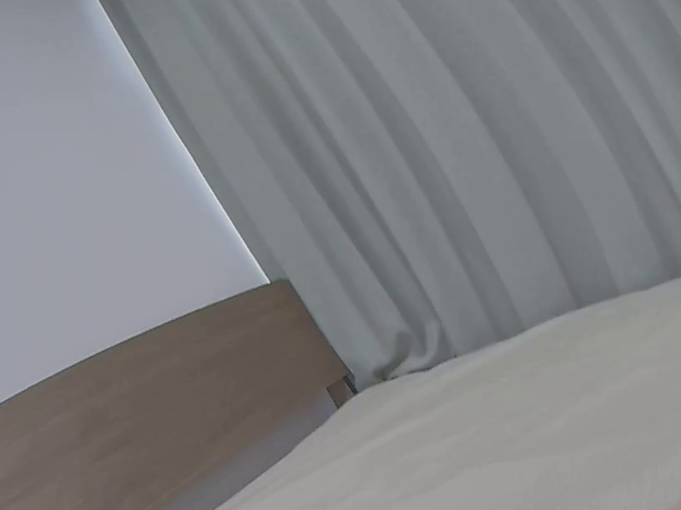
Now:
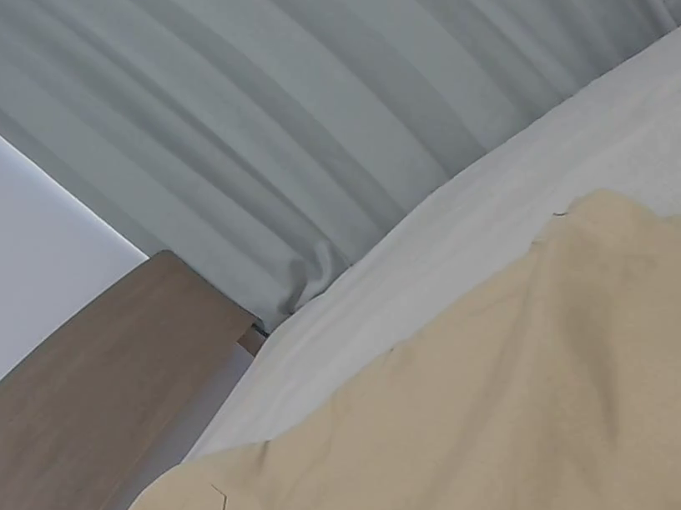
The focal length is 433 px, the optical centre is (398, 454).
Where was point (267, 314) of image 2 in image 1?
[361, 372]
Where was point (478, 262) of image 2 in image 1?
[591, 483]
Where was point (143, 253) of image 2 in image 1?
[265, 276]
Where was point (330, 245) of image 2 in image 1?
[441, 328]
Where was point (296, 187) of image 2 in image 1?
[427, 266]
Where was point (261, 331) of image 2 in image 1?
[351, 386]
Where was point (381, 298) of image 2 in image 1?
[481, 444]
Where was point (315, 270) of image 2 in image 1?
[419, 346]
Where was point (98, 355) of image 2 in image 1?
[192, 361]
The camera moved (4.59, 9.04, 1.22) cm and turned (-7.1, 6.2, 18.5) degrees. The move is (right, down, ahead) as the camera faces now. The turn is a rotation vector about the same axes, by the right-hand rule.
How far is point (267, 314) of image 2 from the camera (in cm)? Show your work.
Same point in image 1: (361, 372)
Lens distortion: too large to triangulate
Depth by eye: about 128.1 cm
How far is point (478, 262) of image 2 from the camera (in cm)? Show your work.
Same point in image 1: (591, 483)
Lens distortion: too large to triangulate
Depth by eye: about 32.2 cm
